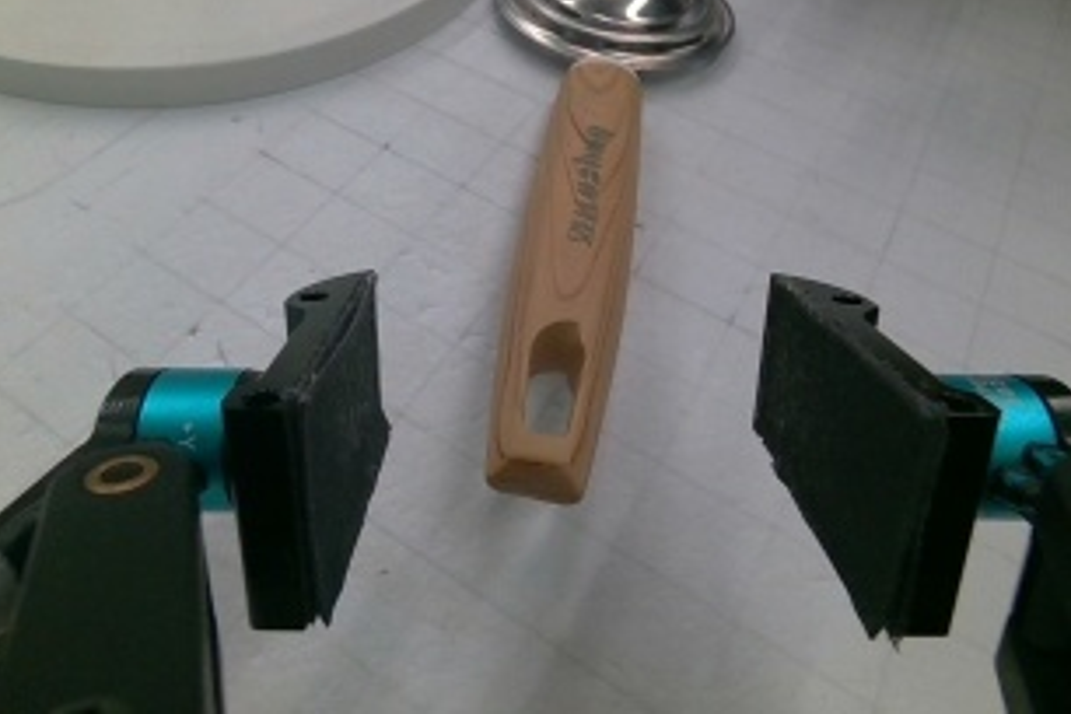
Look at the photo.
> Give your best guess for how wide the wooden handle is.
2.1 cm
